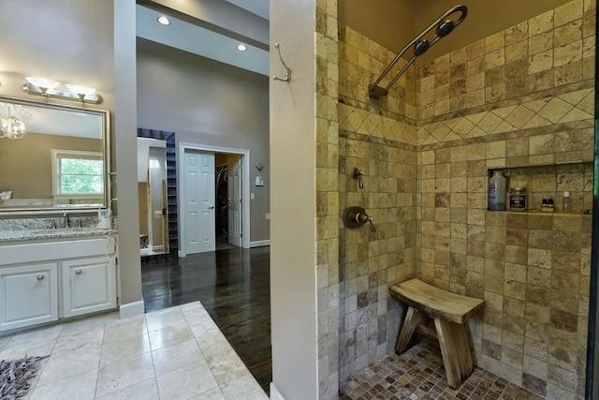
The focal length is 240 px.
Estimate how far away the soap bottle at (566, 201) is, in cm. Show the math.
Edge pixels: (566, 191), (566, 212)
True span ≈ 11.3 cm
Apparent span = 212 - 191 = 21 px
Depth = focal length * true span / apparent span = 240 * 11.3 / 21 = 129.1 cm
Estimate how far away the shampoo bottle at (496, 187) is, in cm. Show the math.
Edge pixels: (497, 170), (496, 210)
True span ≈ 25.0 cm
Apparent span = sqrt((497 - 496)^2 + (210 - 170)^2) = 40 px
Depth = focal length * true span / apparent span = 240 * 25.0 / 40 = 150.0 cm
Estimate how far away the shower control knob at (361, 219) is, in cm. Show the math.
Edge pixels: (343, 219), (372, 219)
True span ≈ 17.0 cm
Apparent span = 372 - 343 = 29 px
Depth = focal length * true span / apparent span = 240 * 17.0 / 29 = 140.7 cm
